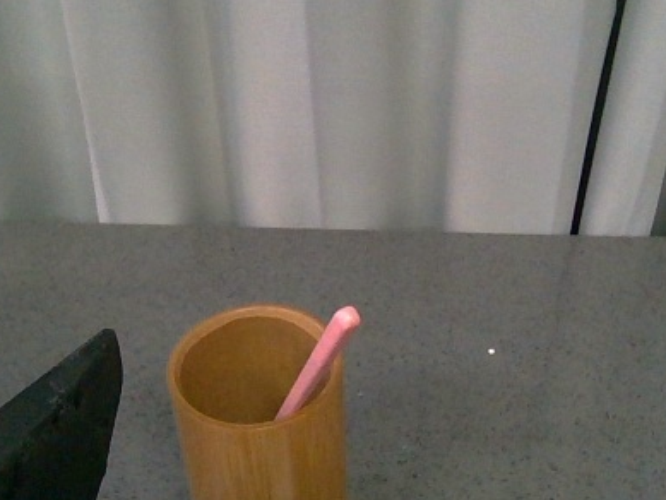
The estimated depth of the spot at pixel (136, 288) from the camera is 0.586m.
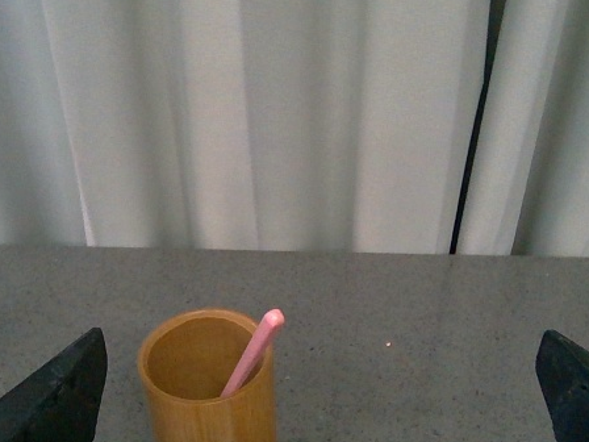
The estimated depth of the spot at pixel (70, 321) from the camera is 0.532m.
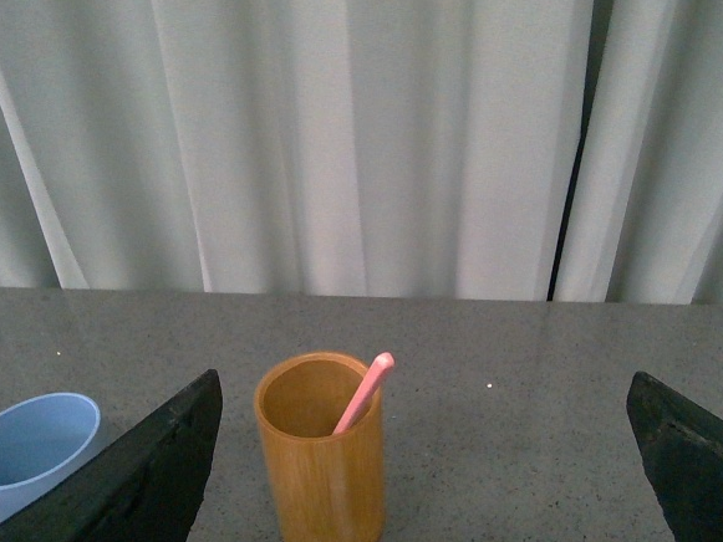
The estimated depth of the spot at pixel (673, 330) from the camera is 0.572m.
